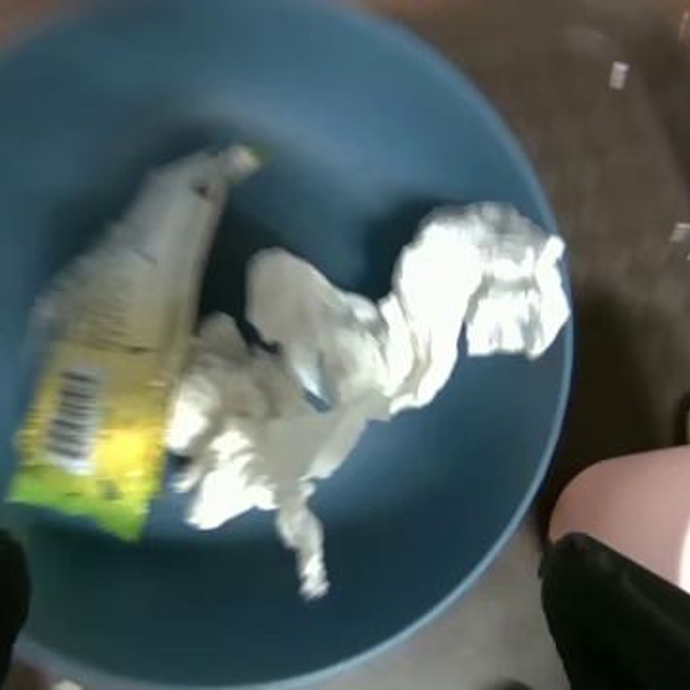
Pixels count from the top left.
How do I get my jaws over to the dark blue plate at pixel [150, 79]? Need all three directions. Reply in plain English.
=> 4.5 cm to the left, 6.1 cm up and 16.0 cm forward to reach the dark blue plate.
